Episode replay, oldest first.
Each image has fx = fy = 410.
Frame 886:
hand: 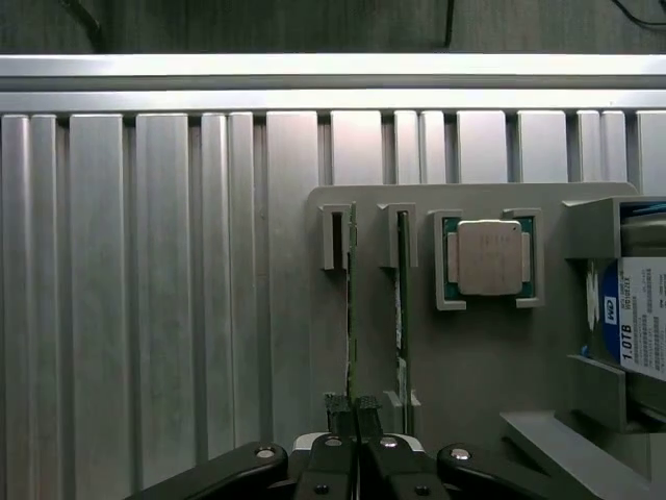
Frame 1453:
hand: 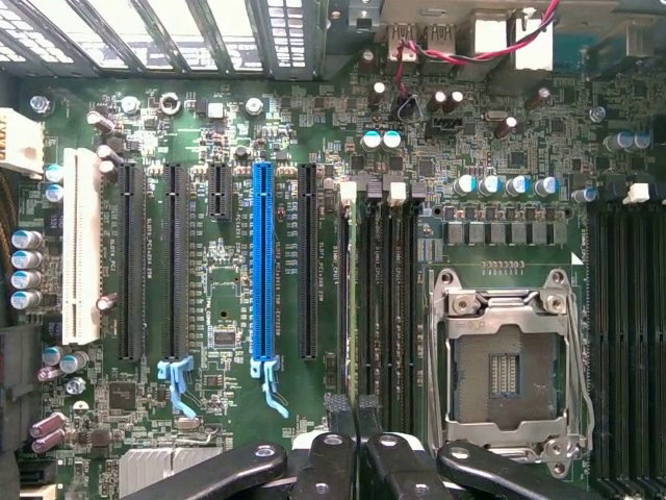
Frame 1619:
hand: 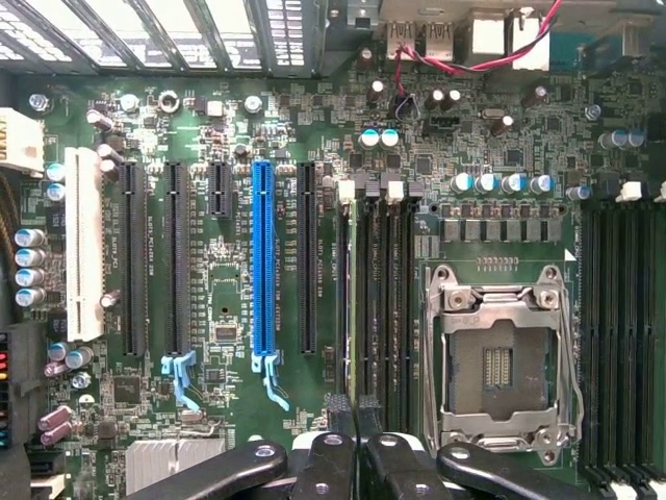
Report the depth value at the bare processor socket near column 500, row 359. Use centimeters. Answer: ~20.4 centimetres
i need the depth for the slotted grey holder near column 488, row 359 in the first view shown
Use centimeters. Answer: ~24.8 centimetres
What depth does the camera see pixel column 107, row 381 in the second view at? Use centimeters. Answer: ~19.1 centimetres
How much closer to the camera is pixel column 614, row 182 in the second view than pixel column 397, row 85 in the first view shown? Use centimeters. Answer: 6.1 centimetres
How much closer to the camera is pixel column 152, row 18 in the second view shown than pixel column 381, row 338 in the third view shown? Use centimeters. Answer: 5.2 centimetres
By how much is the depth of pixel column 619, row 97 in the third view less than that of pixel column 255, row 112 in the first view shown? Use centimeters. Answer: 4.3 centimetres
